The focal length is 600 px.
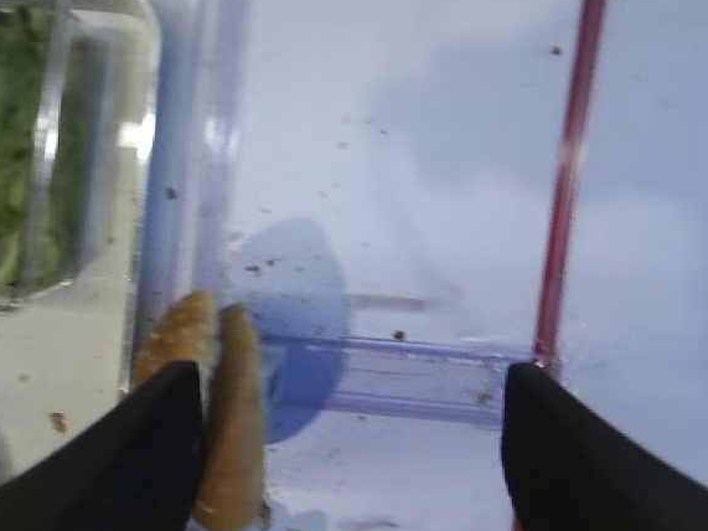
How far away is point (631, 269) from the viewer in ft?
0.938

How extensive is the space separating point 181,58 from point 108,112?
44 mm

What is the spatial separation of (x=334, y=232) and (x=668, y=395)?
17.6 cm

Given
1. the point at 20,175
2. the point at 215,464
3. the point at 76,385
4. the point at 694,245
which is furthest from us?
the point at 76,385

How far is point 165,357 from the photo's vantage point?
0.690ft

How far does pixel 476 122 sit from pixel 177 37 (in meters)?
0.149

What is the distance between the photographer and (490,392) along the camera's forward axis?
0.970ft

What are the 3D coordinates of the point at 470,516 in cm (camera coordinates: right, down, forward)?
(5.7, 12.2, 30.2)

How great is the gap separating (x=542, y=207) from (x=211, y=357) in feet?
0.554

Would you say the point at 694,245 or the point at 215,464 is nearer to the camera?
the point at 215,464

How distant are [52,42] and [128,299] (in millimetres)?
121

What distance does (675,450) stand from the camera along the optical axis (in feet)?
0.959

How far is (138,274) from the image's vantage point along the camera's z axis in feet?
0.969

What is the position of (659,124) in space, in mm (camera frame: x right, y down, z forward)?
(141, -65, 279)

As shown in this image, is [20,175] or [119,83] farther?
[119,83]

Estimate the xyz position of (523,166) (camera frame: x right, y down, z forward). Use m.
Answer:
(0.080, -0.047, 0.285)

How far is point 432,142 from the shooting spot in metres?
0.287

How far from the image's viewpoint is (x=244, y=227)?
0.972 feet

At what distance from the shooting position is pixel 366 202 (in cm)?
29.1

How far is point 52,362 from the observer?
0.306 meters

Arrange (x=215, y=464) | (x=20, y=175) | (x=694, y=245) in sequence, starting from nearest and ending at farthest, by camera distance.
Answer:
1. (x=215, y=464)
2. (x=20, y=175)
3. (x=694, y=245)

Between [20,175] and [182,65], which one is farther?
[182,65]

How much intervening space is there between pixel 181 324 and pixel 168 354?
1.2 cm
